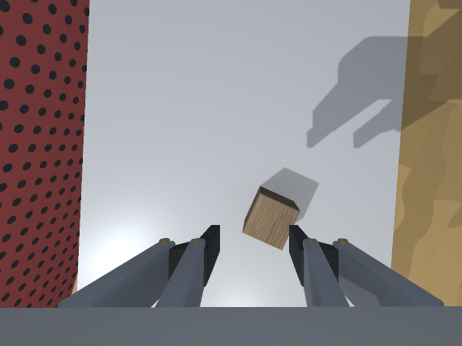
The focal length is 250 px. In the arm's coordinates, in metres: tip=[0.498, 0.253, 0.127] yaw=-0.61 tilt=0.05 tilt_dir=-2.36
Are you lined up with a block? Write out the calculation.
Block: pixel (270, 218)
Where the gripper would land: (255, 206)
Gap right in the image ≈ 0.014 m
Gap up in the image ≈ -0.011 m
Image right, in the arm's axes = (cos(yaw), sin(yaw)) = (cos(-0.61), sin(-0.61)) = (0.820, -0.573)
Image up, in the arm's axes = (-sin(yaw), cos(yaw)) = (0.573, 0.820)
Move = gap right × image right + gap up × image up = 0.014 × (0.820, -0.573) + (-0.011) × (0.573, 0.820) = (0.005, -0.017) m
Goal = tip + move = (0.498, 0.253) + (0.005, -0.017) = (0.503, 0.236) m
Length of the move = √(0.005² + (-0.017)²) = 0.018 m
Lined up (within 0.02 m)? 0.018 < 0.02, so yes
